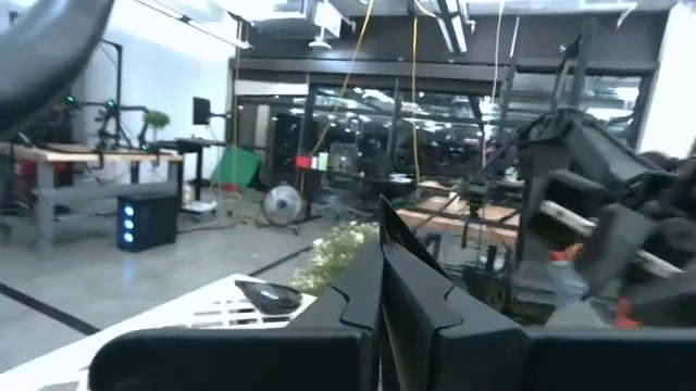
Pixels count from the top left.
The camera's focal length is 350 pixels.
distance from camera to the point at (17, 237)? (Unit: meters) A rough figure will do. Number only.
3.08
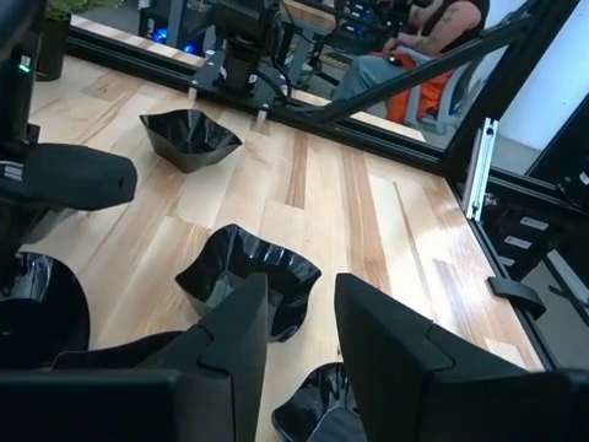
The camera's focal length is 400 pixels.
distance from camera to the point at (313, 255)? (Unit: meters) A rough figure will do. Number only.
0.37
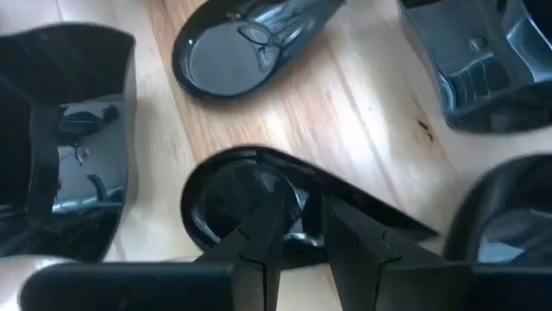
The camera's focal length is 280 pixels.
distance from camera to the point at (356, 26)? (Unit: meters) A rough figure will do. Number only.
0.13
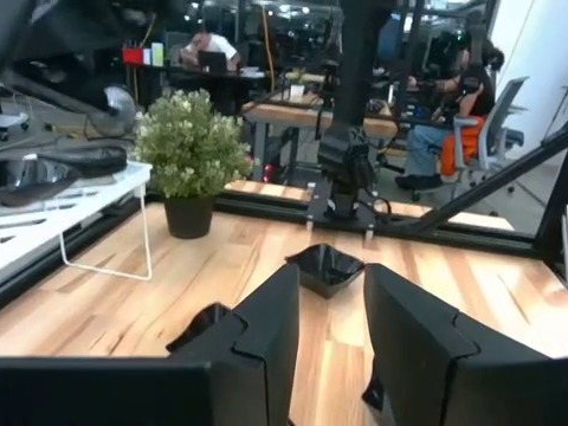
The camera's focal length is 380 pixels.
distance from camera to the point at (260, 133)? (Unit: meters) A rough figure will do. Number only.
1.98
